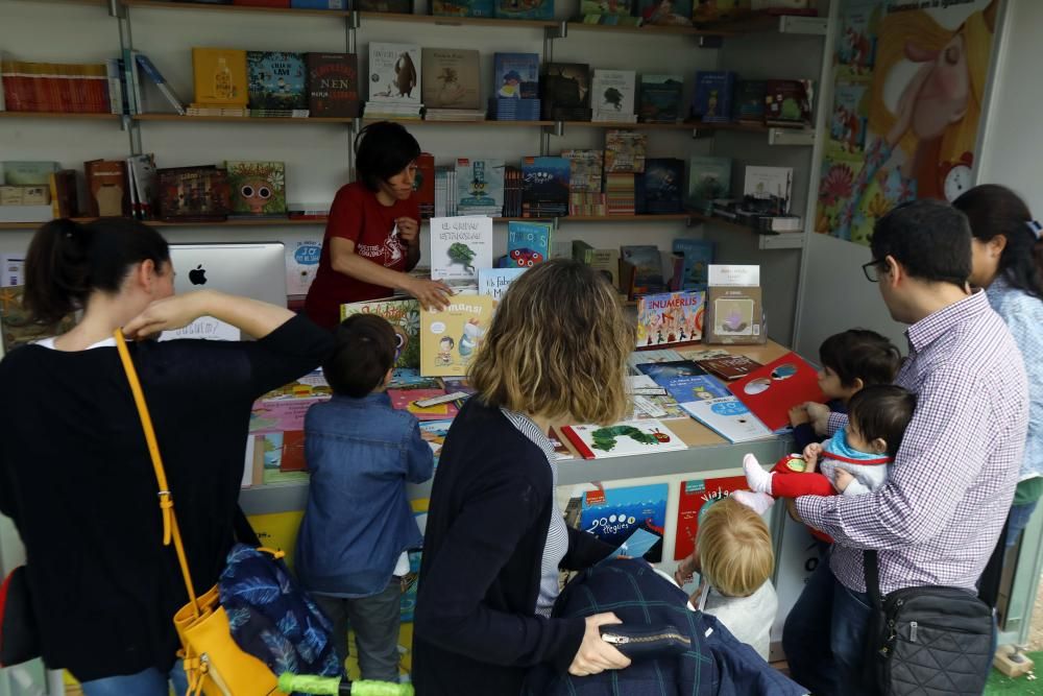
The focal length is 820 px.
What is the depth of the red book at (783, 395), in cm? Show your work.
Edge pixels: (749, 410), (817, 371)
Real size ≈ 24.8 cm
Size in the image = √((817 − 749)² + (410 − 371)²) = 78 px
Distance from the camera = focal length × real size ÷ size in the image = 820 × 24.8 ÷ 78 = 260.7 cm
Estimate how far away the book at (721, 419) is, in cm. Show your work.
Edge pixels: (681, 403), (772, 436)
Real size ≈ 30.0 cm
Size in the image = √((772 − 681)² + (436 − 403)²) = 97 px
Distance from the camera = focal length × real size ÷ size in the image = 820 × 30.0 ÷ 97 = 253.6 cm
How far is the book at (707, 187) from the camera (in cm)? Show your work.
Edge pixels: (707, 155), (707, 212)
Real size ≈ 35.4 cm
Size in the image = 212 − 155 = 57 px
Distance from the camera = focal length × real size ÷ size in the image = 820 × 35.4 ÷ 57 = 509.3 cm
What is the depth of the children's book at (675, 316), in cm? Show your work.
Edge pixels: (636, 319), (704, 319)
Real size ≈ 25.3 cm
Size in the image = 704 − 636 = 68 px
Distance from the camera = focal length × real size ÷ size in the image = 820 × 25.3 ÷ 68 = 305.1 cm
